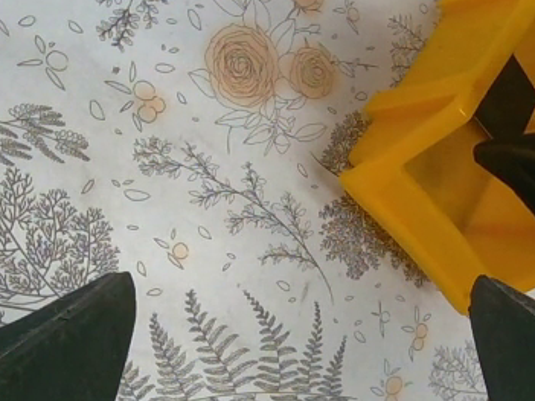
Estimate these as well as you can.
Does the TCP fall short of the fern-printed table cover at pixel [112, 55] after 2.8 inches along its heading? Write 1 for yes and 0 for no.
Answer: 1
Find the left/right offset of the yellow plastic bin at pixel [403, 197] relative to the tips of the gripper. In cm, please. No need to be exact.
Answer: Taken left-right from the claw, the yellow plastic bin at pixel [403, 197] is located 5 centimetres to the right.
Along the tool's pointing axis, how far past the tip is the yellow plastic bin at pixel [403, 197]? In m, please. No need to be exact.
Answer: For the fingertips to be even with the yellow plastic bin at pixel [403, 197], the arm must advance 0.11 metres.
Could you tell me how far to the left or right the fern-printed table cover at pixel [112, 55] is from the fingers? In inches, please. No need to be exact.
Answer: The off-center distance of the fern-printed table cover at pixel [112, 55] from the gripper centerline is 3 inches to the left.
